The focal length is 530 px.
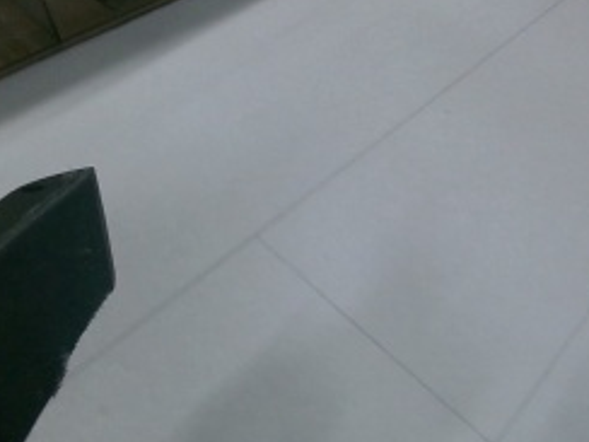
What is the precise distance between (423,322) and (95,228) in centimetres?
9.9

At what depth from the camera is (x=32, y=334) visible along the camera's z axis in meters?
0.07

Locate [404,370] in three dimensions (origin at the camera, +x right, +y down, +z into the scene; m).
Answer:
(0.031, 0.042, 0.143)

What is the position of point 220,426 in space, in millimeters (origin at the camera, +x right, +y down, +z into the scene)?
(-19, 53, 133)

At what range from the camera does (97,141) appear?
0.621ft

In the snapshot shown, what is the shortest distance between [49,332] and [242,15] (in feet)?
0.63

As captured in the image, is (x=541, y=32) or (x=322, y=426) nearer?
(x=322, y=426)

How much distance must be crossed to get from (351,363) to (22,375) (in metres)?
0.09

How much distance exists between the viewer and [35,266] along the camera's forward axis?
0.238 feet

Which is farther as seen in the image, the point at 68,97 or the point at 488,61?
the point at 488,61

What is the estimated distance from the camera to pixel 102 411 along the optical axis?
0.14 metres

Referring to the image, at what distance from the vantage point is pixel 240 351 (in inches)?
5.72

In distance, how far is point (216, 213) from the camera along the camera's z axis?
0.17 metres

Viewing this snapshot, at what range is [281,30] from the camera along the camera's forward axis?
23.0 centimetres

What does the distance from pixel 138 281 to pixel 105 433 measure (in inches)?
1.72

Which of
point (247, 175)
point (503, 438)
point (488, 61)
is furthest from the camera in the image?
point (488, 61)

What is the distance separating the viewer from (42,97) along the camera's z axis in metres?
0.20

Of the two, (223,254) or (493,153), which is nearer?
(223,254)

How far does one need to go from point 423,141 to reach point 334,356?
92mm

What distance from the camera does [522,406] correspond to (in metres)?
0.14

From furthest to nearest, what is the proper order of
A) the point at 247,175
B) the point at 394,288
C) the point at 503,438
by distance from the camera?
the point at 247,175, the point at 394,288, the point at 503,438

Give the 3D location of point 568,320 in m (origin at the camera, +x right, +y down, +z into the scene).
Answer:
(0.083, 0.030, 0.152)

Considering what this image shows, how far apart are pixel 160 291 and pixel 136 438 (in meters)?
0.04
